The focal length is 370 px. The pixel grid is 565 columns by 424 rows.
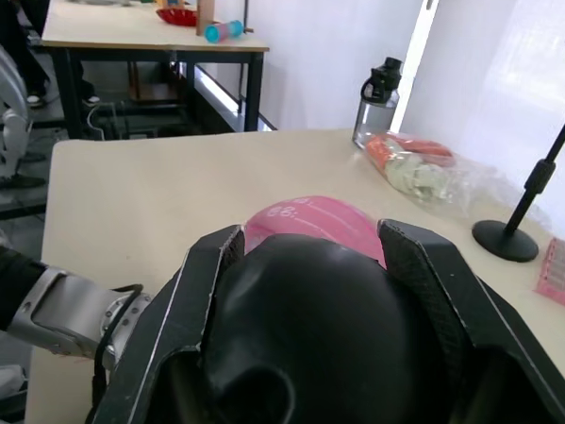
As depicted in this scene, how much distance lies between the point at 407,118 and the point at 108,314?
37.37 inches

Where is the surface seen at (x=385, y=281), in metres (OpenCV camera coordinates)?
(0.020, 0.013, 0.070)

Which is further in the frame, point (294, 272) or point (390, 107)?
point (390, 107)

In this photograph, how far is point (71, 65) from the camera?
1251 mm

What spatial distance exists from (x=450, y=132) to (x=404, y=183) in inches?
12.25

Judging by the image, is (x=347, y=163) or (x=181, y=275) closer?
(x=181, y=275)

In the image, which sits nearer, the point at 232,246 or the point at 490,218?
the point at 232,246

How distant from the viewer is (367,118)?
0.842 metres

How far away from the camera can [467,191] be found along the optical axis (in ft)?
2.139

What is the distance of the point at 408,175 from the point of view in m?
0.695

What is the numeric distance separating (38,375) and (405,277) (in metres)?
0.390

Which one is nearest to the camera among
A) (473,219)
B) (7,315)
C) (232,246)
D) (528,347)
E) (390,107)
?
(528,347)

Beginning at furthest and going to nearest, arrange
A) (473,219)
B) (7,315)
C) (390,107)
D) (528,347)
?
(390,107) > (473,219) > (7,315) > (528,347)

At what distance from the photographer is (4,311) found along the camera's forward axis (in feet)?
0.896

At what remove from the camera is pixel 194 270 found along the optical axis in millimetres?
71

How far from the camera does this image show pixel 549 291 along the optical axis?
52.5 cm

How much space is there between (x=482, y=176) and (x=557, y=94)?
223 mm

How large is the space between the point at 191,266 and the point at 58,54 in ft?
4.818

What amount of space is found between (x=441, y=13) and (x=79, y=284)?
98.3cm

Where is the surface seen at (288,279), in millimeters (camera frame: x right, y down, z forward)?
(1, 12, 66)

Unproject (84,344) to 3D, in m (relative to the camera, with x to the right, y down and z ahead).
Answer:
(-0.158, 0.105, 0.288)

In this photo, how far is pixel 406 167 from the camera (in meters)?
0.706

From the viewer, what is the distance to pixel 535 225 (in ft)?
2.249
